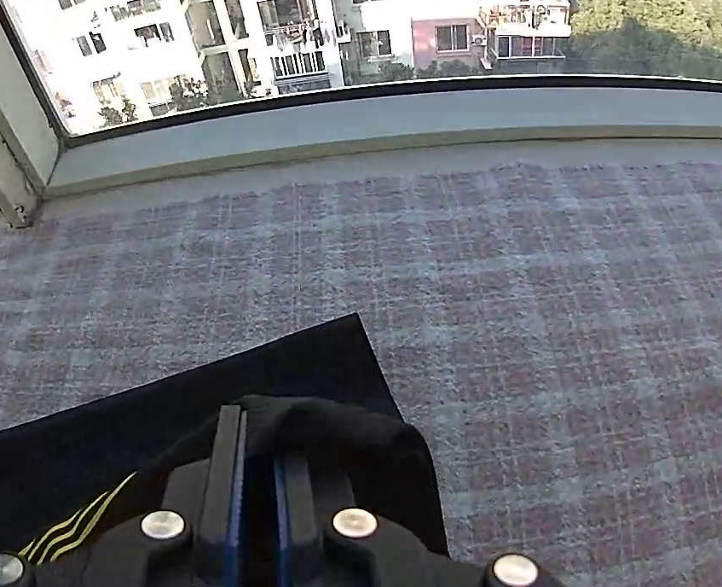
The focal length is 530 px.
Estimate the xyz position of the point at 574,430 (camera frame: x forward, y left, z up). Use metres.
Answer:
(0.205, -0.092, -0.057)

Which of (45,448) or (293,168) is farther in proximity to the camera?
(293,168)

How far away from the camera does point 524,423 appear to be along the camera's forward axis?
0.21 meters

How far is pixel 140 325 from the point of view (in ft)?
0.84

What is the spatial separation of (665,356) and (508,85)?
0.21m

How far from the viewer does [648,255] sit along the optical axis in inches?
10.22

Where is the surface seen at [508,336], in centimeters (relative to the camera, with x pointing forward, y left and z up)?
(23.7, -6.9, -2.0)

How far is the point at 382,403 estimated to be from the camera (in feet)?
0.70

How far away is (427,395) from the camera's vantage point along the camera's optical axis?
22.2cm

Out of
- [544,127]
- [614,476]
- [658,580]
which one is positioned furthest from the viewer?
[544,127]

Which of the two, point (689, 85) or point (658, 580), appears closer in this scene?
point (658, 580)

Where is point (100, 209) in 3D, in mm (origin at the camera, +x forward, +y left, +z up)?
(323, 175, 58)

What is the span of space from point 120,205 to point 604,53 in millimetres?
352

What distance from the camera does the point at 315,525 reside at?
78 millimetres

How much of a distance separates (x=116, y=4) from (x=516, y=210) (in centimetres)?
27.2

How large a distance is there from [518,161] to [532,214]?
1.84 inches

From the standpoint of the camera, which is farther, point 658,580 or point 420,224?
point 420,224

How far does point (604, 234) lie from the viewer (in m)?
0.27

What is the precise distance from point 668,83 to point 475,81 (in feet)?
0.53

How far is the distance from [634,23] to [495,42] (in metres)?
0.11

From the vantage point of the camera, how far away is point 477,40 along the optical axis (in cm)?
31.1

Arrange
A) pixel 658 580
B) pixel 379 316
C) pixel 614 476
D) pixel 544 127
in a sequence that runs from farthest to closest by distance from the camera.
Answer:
pixel 544 127 > pixel 379 316 > pixel 614 476 > pixel 658 580

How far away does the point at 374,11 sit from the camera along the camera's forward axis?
0.962ft
